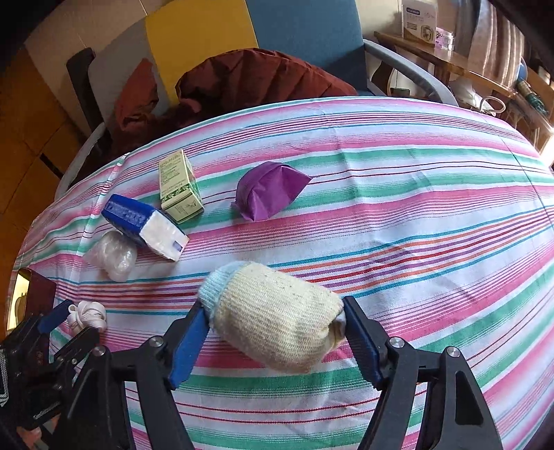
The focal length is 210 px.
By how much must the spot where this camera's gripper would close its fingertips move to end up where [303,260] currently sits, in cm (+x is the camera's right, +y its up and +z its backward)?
(1.8, 2.4, -1.9)

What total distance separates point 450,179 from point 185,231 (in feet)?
0.86

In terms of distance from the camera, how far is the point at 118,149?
50.7 centimetres

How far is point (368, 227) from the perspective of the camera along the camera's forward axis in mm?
150

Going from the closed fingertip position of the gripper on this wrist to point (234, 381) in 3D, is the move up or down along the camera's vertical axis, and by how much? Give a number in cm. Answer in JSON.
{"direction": "down", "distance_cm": 5.6}

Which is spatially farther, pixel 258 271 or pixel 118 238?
pixel 118 238

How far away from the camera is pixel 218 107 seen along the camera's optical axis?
387 mm

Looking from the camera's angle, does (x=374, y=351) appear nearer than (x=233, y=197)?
Yes

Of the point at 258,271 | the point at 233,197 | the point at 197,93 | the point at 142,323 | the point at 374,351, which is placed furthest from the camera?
the point at 197,93

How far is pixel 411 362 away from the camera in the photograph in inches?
2.24

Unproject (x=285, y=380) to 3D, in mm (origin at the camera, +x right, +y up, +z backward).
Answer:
(6, -87, -113)

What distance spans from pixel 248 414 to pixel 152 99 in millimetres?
879

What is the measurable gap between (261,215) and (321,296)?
0.07m

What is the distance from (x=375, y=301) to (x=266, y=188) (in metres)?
0.11

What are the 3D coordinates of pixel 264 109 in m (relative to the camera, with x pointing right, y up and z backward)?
(-0.015, 0.182, -0.251)

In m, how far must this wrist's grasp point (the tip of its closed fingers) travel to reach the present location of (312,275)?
0.03

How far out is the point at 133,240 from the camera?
0.497 feet

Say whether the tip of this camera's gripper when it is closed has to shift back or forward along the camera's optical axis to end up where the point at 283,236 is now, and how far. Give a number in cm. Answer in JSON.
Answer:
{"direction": "forward", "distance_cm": 3.2}

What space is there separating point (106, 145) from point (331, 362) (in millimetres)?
1202

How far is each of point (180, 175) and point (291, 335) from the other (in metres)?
0.16

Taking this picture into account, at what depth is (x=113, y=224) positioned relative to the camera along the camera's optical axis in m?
0.14

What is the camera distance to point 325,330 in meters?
0.09

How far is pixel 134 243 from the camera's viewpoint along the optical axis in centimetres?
15.6

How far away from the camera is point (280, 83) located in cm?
32.4

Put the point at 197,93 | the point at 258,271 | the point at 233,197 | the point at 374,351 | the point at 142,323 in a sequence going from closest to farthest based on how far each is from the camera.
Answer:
the point at 374,351 → the point at 258,271 → the point at 142,323 → the point at 233,197 → the point at 197,93

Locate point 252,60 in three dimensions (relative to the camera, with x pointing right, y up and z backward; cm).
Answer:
(-4.3, 35.0, -29.7)
